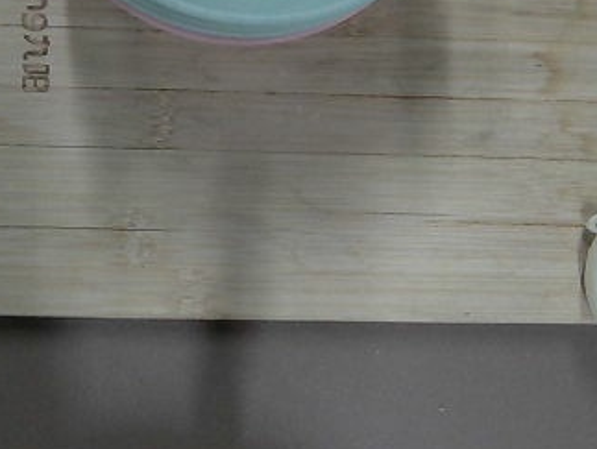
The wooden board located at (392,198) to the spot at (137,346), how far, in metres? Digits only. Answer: 0.116
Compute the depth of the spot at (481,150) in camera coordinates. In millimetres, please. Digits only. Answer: 330
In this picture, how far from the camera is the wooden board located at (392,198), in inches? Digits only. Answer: 12.9
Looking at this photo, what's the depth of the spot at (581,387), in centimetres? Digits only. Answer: 35.5
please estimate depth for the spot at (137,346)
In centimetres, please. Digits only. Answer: 33.8
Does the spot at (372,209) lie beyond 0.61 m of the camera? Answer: No.
